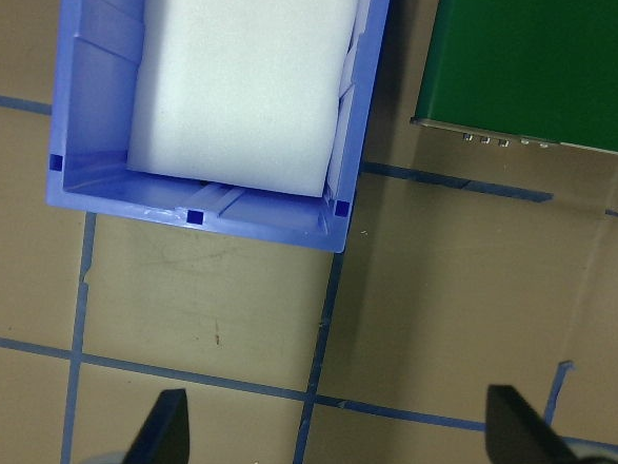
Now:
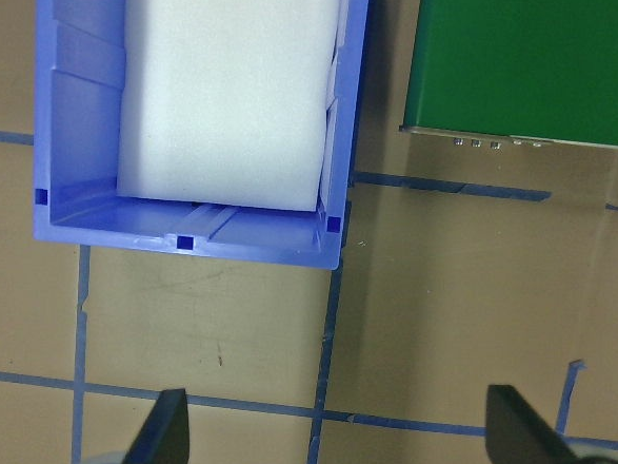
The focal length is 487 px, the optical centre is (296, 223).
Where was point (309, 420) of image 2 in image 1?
[300, 403]
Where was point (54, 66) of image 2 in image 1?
[76, 34]
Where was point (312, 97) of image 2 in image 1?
[326, 84]
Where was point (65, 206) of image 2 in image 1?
[78, 174]
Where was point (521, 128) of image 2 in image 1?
[530, 128]
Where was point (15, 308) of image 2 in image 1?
[17, 275]
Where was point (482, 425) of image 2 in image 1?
[471, 419]
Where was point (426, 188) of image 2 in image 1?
[432, 182]
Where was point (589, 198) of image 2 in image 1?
[589, 203]
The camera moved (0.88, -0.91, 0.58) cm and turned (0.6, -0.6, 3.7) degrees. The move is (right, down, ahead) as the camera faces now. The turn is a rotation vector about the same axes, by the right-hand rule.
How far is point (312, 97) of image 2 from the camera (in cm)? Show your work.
Match in image 1: (326, 84)
Lens distortion: small
Without the rotation = (326, 84) rotated by (-0.6, 0.6, -3.7) degrees = (322, 88)
Parallax in x = 322 − 312 = 10 px
Pixels from centre = 322 − 296 = 26 px
Depth = (focal length × move right − pixels from centre × move ahead) / parallax = (487 × 0.88 − 26 × 0.58) / 10 = (428.56 − 15.08) / 10 = 413.48 / 10 = 41.3 cm
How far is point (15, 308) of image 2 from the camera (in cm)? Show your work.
Match in image 1: (17, 275)
Lens distortion: small
Without the rotation = (17, 275) rotated by (-0.6, 0.6, -3.7) degrees = (27, 298)
Parallax in x = 27 − 15 = 12 px
Pixels from centre = 27 − 296 = -269 px
Depth = (focal length × move right − pixels from centre × move ahead) / parallax = (487 × 0.88 − (-269) × 0.58) / 12 = (428.56 − (-156.02)) / 12 = 584.58 / 12 = 48.7 cm
